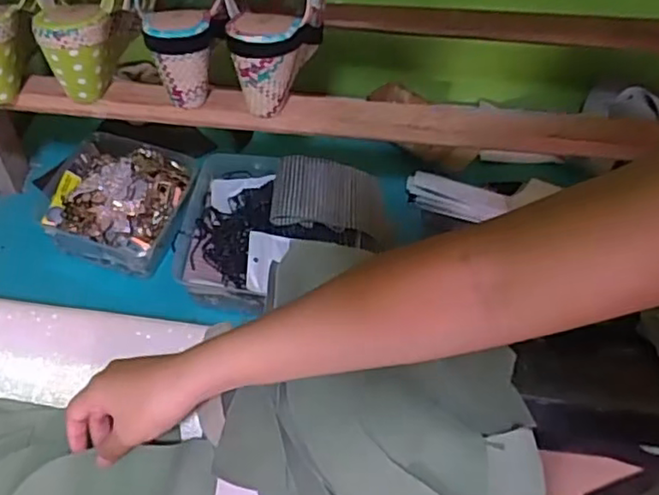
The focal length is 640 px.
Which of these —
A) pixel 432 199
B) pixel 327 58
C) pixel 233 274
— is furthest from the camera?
pixel 327 58

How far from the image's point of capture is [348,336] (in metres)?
0.410

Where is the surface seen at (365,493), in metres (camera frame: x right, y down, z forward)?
(0.022, 0.171, 0.476)

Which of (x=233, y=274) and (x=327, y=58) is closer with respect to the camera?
(x=233, y=274)

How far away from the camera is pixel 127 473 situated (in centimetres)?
48.8

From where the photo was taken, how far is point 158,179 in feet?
2.424

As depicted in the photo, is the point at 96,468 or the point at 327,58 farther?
the point at 327,58

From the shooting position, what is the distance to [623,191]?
324 millimetres

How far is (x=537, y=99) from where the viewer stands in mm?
991

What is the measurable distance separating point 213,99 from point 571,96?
0.619m

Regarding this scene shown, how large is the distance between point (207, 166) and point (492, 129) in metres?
0.362

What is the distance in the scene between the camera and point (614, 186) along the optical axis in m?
0.330

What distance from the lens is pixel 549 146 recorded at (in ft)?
1.951

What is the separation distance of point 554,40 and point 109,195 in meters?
0.520

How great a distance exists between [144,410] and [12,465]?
140 mm

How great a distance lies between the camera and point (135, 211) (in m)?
0.723

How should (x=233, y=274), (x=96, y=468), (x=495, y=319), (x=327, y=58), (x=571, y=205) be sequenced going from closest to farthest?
(x=571, y=205) → (x=495, y=319) → (x=96, y=468) → (x=233, y=274) → (x=327, y=58)

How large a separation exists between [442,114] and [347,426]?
0.917 feet

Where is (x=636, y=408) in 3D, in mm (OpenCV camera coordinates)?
(312, 163, 741)

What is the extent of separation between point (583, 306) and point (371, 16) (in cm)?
44.4

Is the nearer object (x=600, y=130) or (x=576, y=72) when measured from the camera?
(x=600, y=130)

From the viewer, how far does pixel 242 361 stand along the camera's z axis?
42.5 centimetres

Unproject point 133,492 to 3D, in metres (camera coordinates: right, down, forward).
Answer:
(-0.151, 0.185, 0.486)
